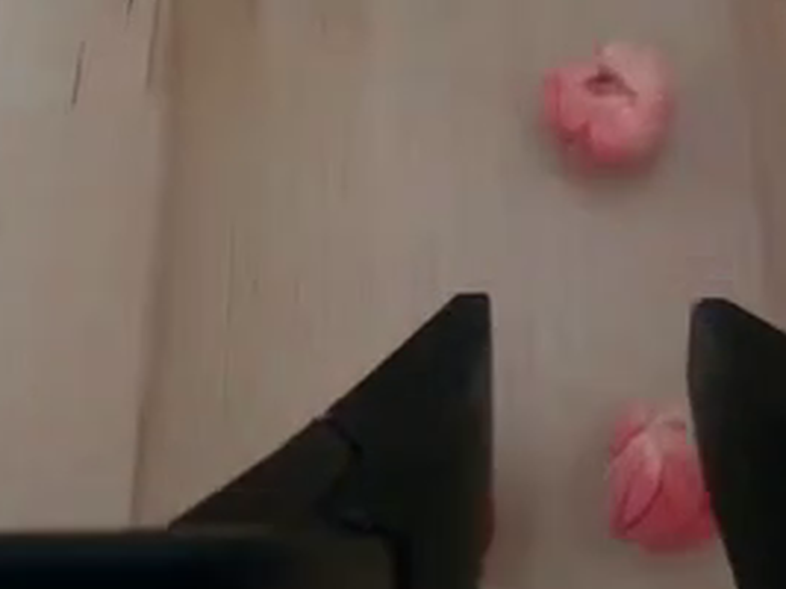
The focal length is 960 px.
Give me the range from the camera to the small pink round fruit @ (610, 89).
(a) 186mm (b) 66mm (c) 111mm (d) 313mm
a

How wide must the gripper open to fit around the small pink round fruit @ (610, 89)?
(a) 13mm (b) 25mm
b

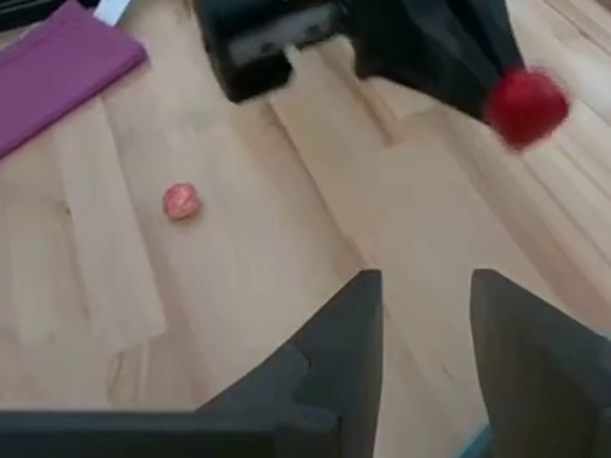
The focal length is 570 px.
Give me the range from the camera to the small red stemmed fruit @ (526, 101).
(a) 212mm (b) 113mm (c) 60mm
a

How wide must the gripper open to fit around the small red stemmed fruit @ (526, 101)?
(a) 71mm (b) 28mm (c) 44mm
b

